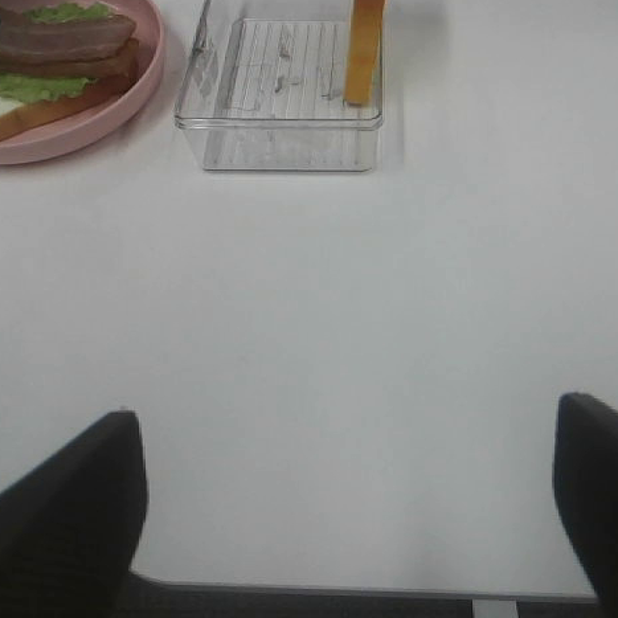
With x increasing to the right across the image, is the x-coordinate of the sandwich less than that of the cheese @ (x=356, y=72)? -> Yes
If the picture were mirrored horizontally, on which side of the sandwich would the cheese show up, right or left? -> Left
